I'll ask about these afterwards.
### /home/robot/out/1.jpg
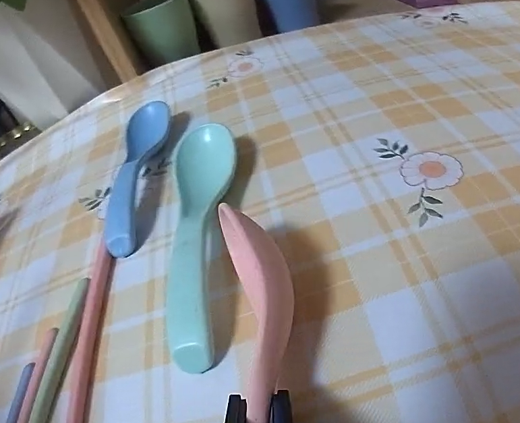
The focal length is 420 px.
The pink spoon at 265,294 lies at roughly 13cm from the camera.
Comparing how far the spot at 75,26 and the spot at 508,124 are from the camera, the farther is the spot at 75,26.
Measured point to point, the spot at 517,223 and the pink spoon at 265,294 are 11cm apart.
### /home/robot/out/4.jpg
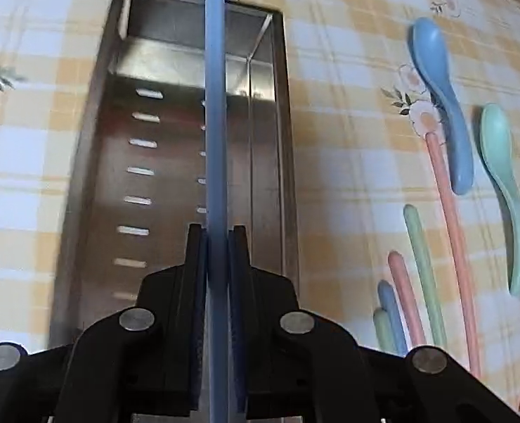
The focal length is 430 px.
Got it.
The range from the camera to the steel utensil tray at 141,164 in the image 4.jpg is 21cm.
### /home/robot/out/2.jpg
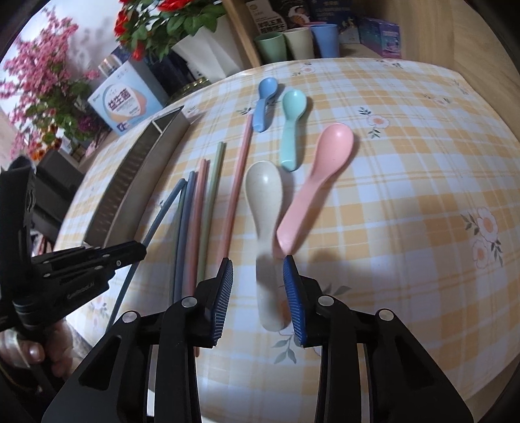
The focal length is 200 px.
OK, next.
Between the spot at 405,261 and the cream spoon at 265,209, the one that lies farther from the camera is the cream spoon at 265,209.
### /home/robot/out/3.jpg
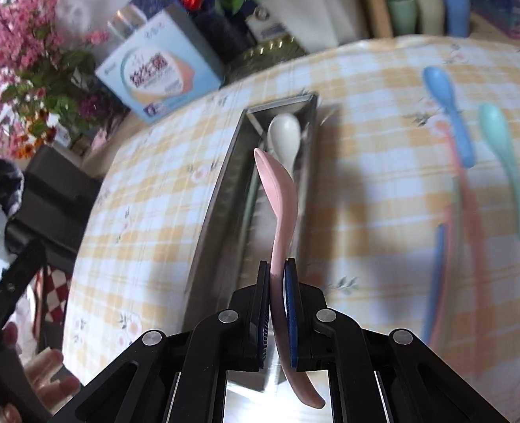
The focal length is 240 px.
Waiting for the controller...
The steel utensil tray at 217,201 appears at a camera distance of 23cm.
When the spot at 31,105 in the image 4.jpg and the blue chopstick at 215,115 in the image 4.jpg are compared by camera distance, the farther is the spot at 31,105 in the image 4.jpg.
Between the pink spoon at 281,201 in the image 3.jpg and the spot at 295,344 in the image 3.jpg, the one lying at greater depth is the pink spoon at 281,201 in the image 3.jpg.
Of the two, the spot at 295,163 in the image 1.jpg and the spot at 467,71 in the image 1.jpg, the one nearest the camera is the spot at 295,163 in the image 1.jpg.
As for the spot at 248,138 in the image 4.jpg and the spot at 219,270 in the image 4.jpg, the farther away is the spot at 248,138 in the image 4.jpg.
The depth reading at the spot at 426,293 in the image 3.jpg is 14cm.
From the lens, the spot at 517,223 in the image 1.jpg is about 15cm away.
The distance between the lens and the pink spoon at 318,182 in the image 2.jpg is 16cm.
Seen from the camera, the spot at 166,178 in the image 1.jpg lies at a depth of 25cm.
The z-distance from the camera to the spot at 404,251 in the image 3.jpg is 17cm.
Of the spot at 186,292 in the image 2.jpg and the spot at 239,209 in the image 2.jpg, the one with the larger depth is the spot at 239,209 in the image 2.jpg.
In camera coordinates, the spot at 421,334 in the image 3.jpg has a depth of 13cm.
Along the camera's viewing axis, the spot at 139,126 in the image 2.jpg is 49cm out.
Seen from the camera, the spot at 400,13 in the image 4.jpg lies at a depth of 34cm.
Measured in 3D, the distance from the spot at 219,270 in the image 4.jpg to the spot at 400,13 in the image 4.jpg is 32cm.
